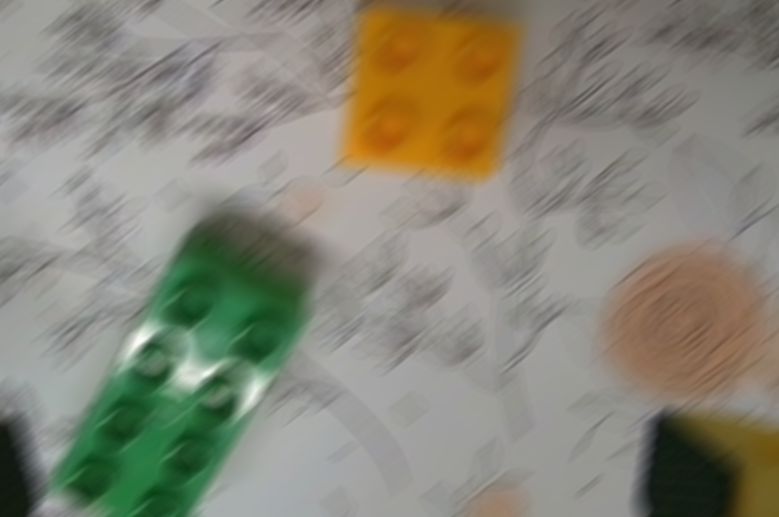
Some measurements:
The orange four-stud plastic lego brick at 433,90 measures 3.2cm across.
